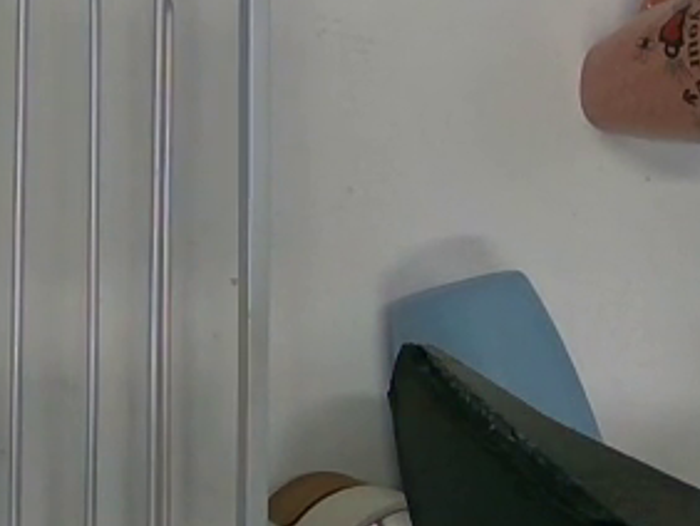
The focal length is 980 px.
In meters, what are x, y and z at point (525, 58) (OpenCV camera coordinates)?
(0.077, -0.092, 0.454)

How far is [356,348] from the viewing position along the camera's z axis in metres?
0.412

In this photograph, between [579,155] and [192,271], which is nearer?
[192,271]

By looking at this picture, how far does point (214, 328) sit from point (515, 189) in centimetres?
15.4

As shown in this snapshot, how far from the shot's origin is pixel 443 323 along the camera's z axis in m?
0.379

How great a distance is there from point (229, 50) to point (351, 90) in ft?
0.184

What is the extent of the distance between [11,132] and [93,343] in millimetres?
85

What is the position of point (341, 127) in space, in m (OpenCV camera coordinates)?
(-0.004, -0.057, 0.411)

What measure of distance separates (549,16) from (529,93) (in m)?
0.038

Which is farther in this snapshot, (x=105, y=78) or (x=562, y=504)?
(x=105, y=78)

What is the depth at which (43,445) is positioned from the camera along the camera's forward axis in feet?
1.151

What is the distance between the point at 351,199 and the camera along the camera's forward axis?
413 millimetres

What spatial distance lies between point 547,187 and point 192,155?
0.552ft

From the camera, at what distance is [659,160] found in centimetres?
48.9

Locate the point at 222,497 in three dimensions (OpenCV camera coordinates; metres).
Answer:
(-0.051, 0.093, 0.384)

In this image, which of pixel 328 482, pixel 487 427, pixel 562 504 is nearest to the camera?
pixel 562 504

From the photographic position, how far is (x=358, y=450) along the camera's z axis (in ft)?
1.352

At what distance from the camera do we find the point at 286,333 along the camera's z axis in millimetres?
398

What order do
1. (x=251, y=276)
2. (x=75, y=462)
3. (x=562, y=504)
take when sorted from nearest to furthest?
(x=562, y=504) → (x=251, y=276) → (x=75, y=462)

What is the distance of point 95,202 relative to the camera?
1.182ft

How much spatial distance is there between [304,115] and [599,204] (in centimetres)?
15.2

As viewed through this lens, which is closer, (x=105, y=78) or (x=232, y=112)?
(x=105, y=78)

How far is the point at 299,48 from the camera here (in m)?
0.403
